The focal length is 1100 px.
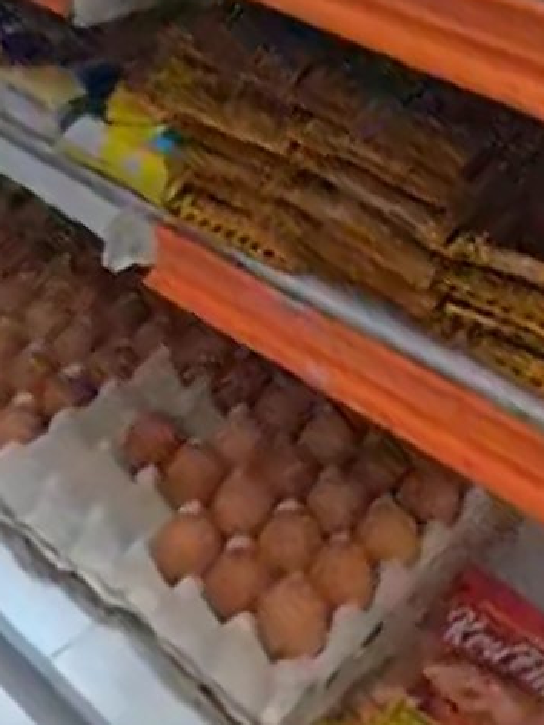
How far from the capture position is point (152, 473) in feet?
2.631

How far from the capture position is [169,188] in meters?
0.614

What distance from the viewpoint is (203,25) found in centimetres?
58.4

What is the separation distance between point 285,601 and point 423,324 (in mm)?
270

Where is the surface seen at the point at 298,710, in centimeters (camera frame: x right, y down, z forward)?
(1.8, 21.2, 69.1)

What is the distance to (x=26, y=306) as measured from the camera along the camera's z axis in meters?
1.012

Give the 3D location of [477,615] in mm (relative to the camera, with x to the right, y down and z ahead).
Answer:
(143, 175, 768)

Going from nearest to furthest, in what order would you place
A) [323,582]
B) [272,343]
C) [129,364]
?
[272,343] < [323,582] < [129,364]

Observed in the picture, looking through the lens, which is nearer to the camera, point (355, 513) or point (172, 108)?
point (172, 108)

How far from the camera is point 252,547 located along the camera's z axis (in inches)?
29.60

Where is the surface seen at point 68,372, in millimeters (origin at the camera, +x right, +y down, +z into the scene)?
(-168, 7, 928)

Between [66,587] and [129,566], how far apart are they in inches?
2.75

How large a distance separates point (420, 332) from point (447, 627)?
30.6 centimetres

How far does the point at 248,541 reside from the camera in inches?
29.81

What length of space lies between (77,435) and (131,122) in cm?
28.3

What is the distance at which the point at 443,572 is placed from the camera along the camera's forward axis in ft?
2.497

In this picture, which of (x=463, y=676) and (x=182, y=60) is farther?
(x=463, y=676)

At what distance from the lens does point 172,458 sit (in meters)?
0.816

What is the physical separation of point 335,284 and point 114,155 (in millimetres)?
172

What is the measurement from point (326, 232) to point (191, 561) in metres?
0.302

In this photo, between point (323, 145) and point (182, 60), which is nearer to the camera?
point (323, 145)

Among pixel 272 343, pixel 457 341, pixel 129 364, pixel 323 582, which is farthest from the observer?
pixel 129 364

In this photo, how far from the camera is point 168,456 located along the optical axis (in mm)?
817
